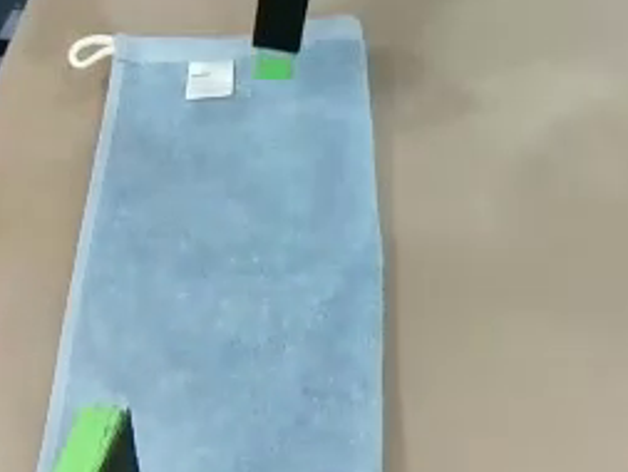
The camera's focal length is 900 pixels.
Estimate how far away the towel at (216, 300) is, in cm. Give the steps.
Real size ~ 17.6 cm
Opposite edges: (70, 300), (381, 300)
Size in the image = 381 - 70 = 311 px
Depth = focal length * real size / size in the image = 900 * 17.6 / 311 = 50.9 cm
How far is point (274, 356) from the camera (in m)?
0.471
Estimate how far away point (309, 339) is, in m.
0.478
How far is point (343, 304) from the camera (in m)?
0.493
